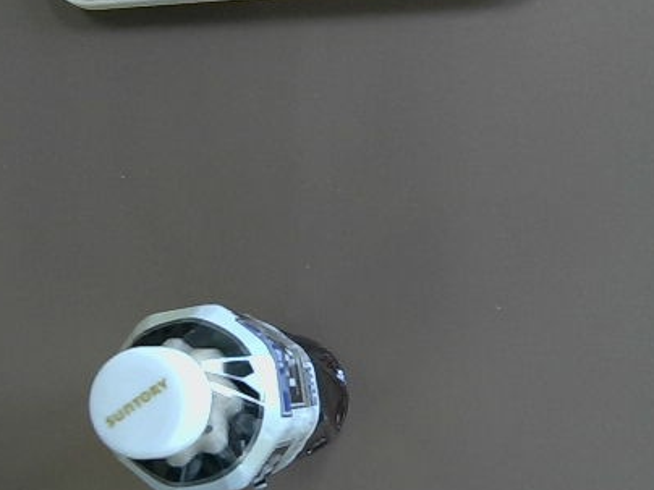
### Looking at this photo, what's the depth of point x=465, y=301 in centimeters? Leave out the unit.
39.5

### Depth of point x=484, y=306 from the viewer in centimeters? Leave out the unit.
39.4

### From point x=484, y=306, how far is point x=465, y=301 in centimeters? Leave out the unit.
1.0

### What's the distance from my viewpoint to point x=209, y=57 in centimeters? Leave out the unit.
44.3

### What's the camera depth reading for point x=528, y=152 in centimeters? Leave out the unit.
40.6

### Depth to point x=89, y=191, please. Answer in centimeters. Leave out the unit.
43.7

